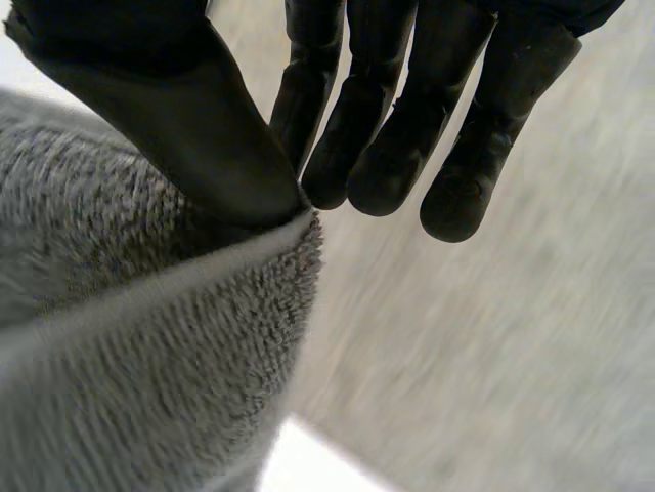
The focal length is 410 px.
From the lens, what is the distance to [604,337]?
507mm

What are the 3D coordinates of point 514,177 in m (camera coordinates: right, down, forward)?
(0.272, -0.093, 0.575)

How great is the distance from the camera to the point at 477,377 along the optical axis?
557 mm

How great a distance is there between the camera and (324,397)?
0.64 metres

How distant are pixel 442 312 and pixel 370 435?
0.21 meters

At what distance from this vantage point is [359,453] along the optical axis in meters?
0.60

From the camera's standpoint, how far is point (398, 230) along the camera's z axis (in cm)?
62.8

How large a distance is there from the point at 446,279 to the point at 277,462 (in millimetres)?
346

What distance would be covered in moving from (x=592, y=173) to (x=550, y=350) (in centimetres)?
24.2

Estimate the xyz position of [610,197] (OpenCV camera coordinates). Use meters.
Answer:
(0.377, -0.059, 0.525)

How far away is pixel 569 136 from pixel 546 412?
37.3cm

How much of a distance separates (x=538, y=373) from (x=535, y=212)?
0.22m

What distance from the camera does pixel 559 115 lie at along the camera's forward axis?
1.846 ft

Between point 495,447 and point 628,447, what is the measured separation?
0.15m

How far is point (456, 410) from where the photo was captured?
1.839ft

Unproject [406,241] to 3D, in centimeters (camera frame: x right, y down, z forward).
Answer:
(12.7, -0.2, 62.1)

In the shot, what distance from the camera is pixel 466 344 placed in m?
0.57

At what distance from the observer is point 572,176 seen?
1.791 ft
